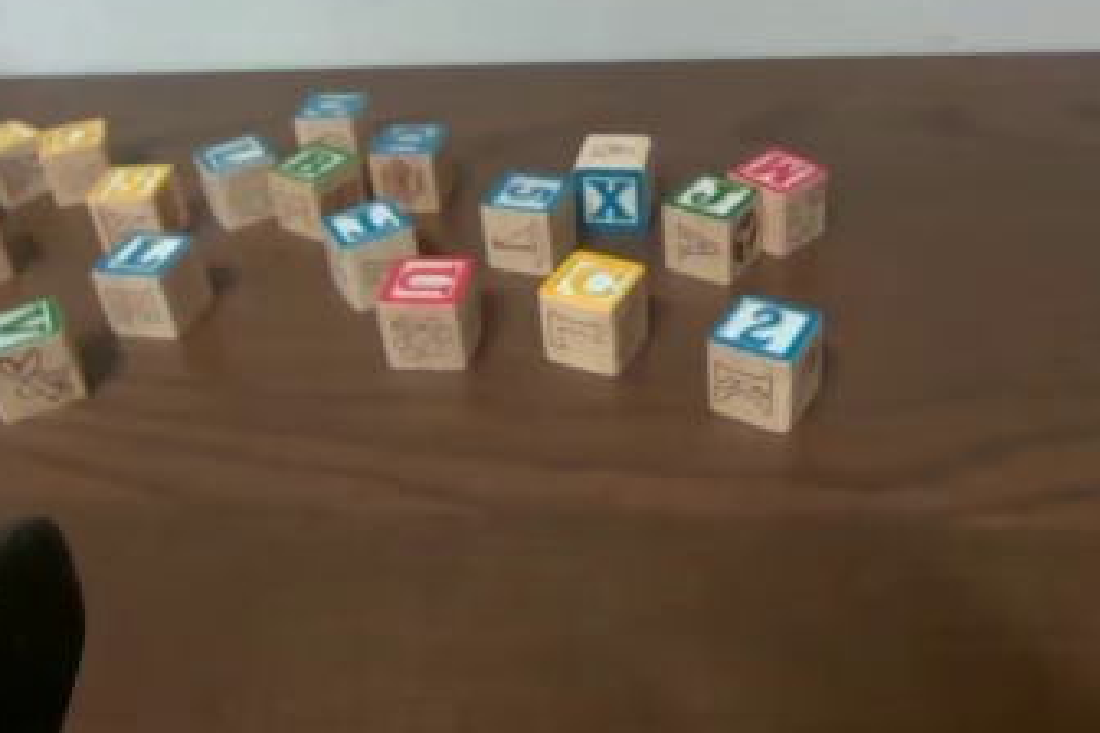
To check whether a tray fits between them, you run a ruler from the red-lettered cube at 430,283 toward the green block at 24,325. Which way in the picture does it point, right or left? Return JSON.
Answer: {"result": "left"}
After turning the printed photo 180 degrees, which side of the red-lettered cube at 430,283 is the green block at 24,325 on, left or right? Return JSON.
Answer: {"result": "right"}
